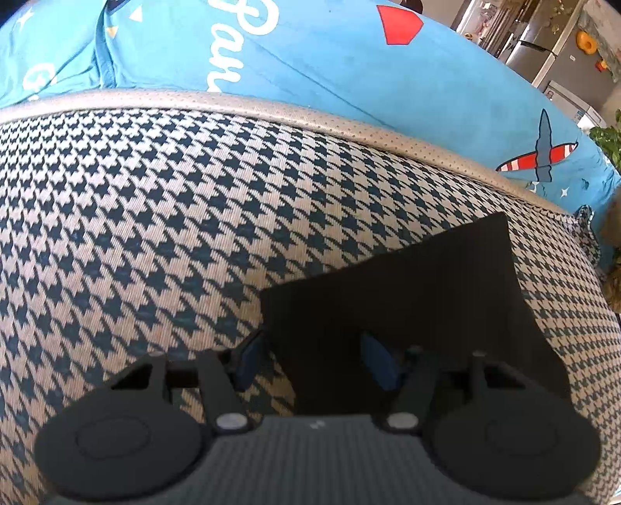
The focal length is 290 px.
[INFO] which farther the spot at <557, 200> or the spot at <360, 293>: the spot at <557, 200>
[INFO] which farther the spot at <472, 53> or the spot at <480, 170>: the spot at <480, 170>
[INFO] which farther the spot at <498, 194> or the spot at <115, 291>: the spot at <498, 194>
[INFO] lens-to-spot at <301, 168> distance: 241 millimetres
